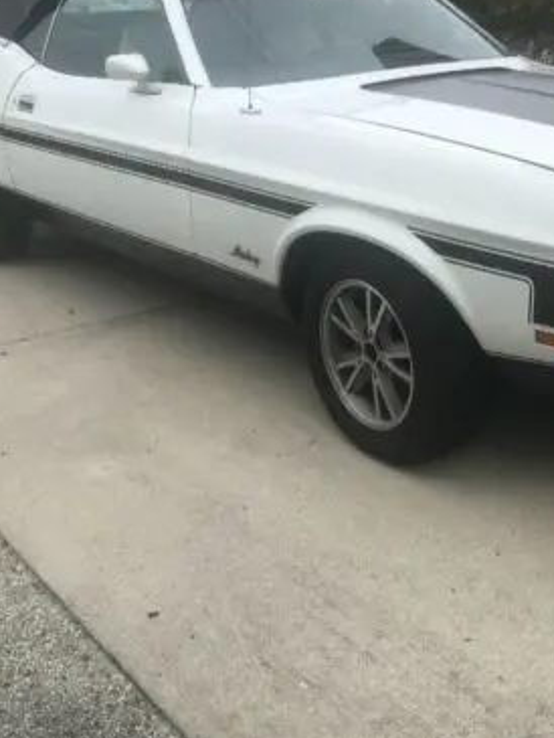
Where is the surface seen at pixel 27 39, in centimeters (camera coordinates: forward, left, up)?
(533, 116, 153)

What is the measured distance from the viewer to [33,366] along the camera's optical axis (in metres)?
4.62

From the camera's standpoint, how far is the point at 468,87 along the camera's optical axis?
3.97m

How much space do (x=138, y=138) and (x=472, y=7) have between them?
5126 mm

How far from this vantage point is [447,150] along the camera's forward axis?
3234 mm

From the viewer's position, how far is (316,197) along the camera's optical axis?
3515 mm

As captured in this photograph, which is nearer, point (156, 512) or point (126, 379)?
point (156, 512)

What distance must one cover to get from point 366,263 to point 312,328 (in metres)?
0.41

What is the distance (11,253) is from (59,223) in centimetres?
83

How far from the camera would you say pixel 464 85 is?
4.01 m

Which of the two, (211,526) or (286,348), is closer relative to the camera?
(211,526)

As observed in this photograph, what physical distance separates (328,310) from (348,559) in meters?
0.87

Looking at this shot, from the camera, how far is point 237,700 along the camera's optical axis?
268 cm

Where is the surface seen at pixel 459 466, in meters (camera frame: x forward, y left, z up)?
(3.63, -0.58, -0.31)

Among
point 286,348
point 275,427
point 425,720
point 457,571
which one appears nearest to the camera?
point 425,720

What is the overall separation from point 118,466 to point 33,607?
0.77 meters

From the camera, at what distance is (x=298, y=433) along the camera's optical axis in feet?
12.9

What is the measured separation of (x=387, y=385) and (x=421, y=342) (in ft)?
1.06

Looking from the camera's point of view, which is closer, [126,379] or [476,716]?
[476,716]

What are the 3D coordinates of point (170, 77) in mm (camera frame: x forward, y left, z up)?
(4283, 398, 1094)

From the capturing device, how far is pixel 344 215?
3.42 meters

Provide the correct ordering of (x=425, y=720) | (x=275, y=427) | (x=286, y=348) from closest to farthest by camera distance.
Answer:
(x=425, y=720)
(x=275, y=427)
(x=286, y=348)

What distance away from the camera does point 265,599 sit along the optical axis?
304 centimetres
